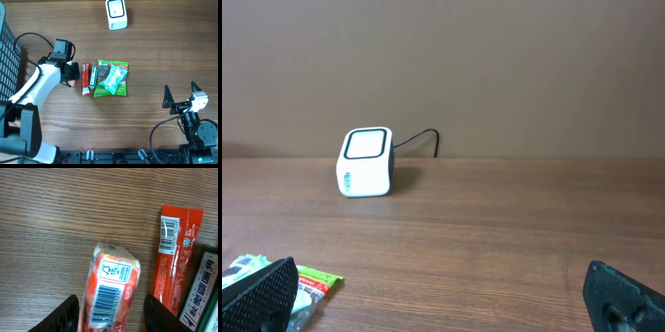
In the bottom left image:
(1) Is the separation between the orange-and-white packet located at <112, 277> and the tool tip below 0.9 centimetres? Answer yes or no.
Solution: no
